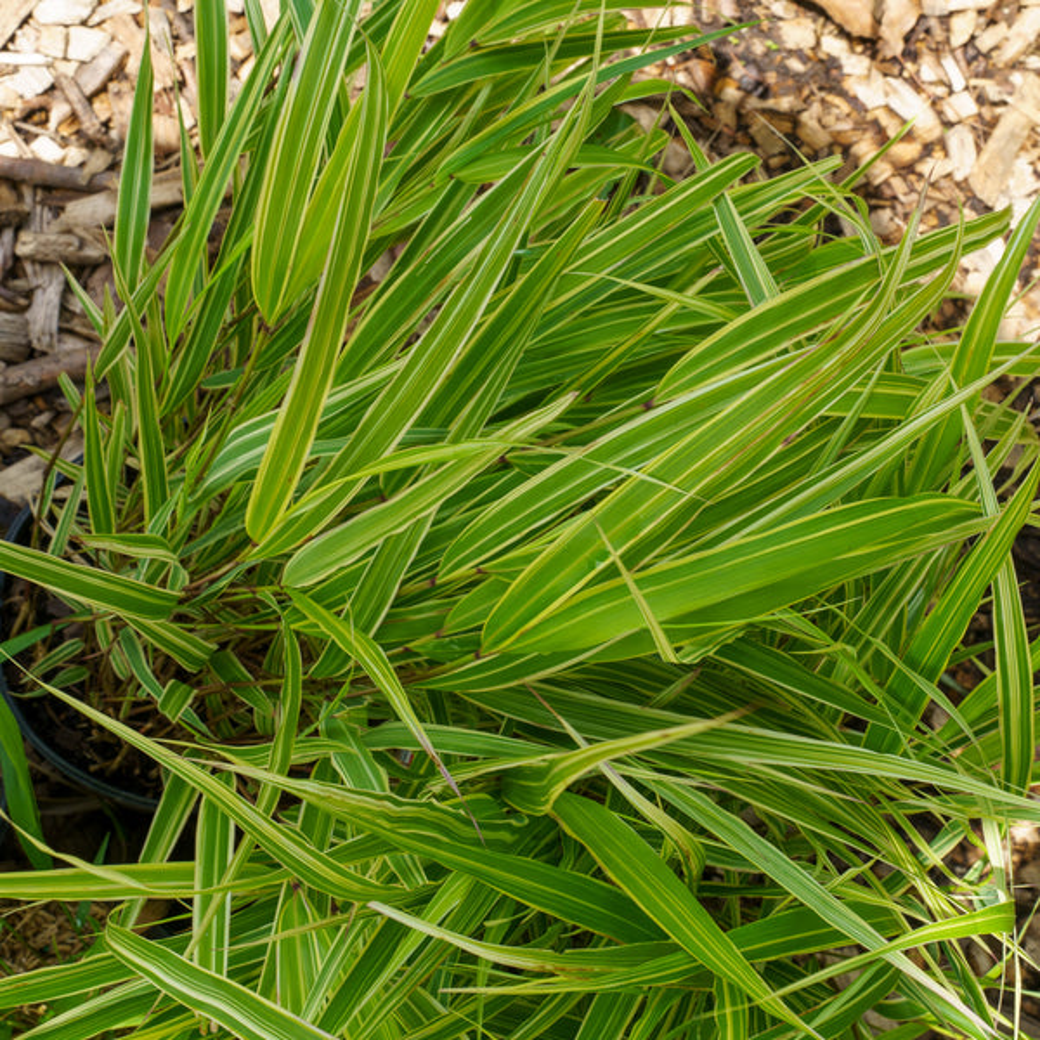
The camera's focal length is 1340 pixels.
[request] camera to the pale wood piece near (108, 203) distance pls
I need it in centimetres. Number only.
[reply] 51.5
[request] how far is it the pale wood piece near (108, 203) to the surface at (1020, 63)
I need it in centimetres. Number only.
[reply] 40.0
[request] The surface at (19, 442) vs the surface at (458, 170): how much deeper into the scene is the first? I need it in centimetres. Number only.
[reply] 9.6
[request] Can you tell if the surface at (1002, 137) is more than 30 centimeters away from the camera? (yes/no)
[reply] yes
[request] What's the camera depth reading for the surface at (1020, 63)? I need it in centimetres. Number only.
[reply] 59.8
